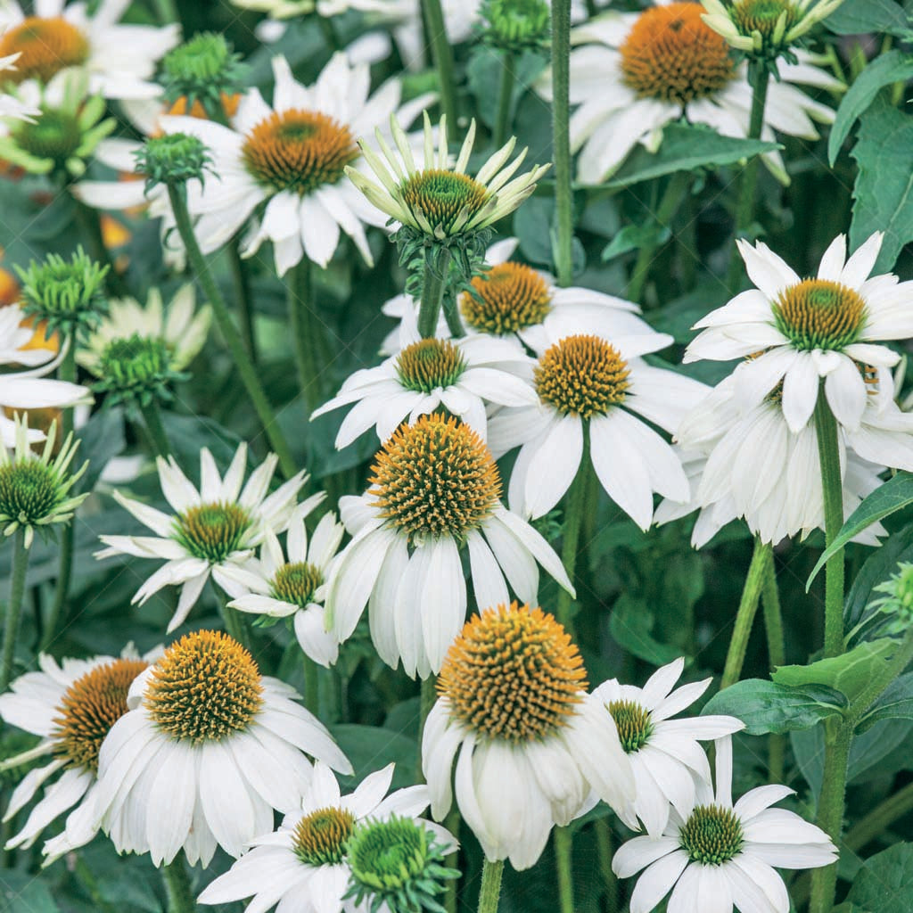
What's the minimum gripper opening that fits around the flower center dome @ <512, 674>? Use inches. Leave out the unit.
1.3
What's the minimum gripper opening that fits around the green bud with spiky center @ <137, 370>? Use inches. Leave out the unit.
1.1
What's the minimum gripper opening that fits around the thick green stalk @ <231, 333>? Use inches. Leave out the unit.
0.2
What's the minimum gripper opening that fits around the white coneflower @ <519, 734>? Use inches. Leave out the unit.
1.7
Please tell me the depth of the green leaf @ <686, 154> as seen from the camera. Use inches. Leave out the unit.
21.2
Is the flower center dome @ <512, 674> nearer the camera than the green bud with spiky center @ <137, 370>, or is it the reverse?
flower center dome
